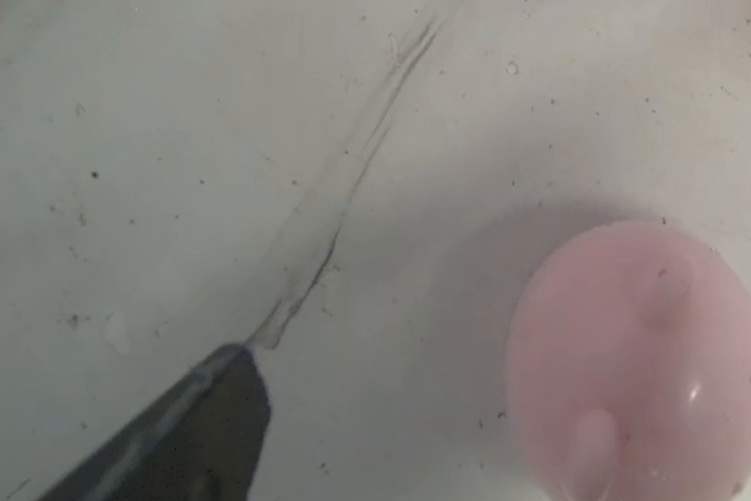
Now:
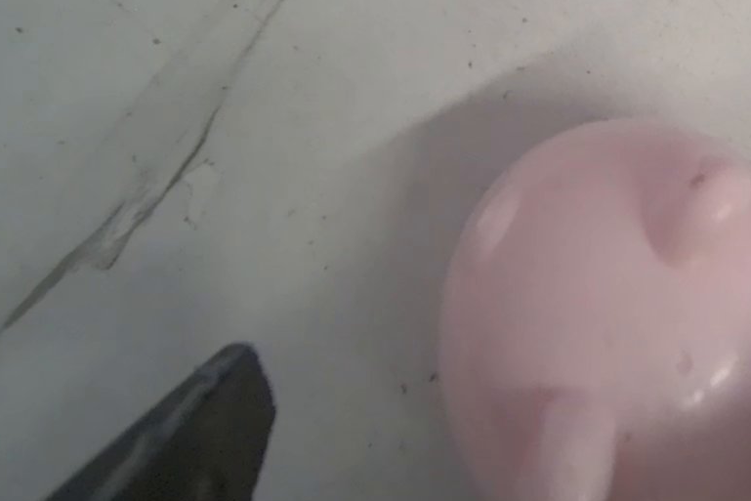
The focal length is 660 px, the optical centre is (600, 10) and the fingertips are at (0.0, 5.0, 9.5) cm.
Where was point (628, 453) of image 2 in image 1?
[628, 448]
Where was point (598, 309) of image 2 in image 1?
[606, 358]
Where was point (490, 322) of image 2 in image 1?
[538, 370]
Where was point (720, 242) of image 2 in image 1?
[683, 310]
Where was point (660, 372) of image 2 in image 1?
[648, 397]
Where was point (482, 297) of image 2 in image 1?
[531, 353]
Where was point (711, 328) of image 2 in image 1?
[682, 367]
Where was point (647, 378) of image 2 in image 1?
[640, 401]
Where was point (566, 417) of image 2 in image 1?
[589, 428]
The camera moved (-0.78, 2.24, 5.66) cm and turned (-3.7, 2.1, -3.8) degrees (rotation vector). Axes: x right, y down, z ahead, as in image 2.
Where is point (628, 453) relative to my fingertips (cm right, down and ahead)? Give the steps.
Same point in image 1: (628, 448)
Lens distortion: small, but non-square pixels can throw off triangulation
Estimated depth: about 8.2 cm
Right of the camera: about 0.3 cm
Down from the camera: about 5.2 cm
Offset = (right, down, depth) - fingertips = (0.3, 5.2, 8.2) - (0.0, 5.0, 9.5) = (0.3, 0.2, -1.3) cm
Is that point where the fingertips would close? yes
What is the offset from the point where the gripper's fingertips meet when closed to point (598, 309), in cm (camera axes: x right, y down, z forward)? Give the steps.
Same point in image 1: (606, 358)
Lens distortion: small
Corrected for the turn = (606, 358) rotated by (3.7, -2.1, 3.8) degrees = (561, 304)
Disparity in x = 561 - 598 = -37 px
Pixels from centre = 561 - 600 = -39 px
Depth = (focal length * move right - pixels from centre * move ahead) / disparity = (660 * (-0.78) - (-39) * 5.66) / (-37) = (-514.8 - (-220.74)) / (-37) = -294.06 / (-37) = 7.9 cm
Right of the camera: about 0.0 cm
Down from the camera: about 3.4 cm
Offset = (right, down, depth) - fingertips = (0.0, 3.4, 7.9) - (0.0, 5.0, 9.5) = (0.0, -1.6, -1.6) cm
Is that point where the fingertips would close? no
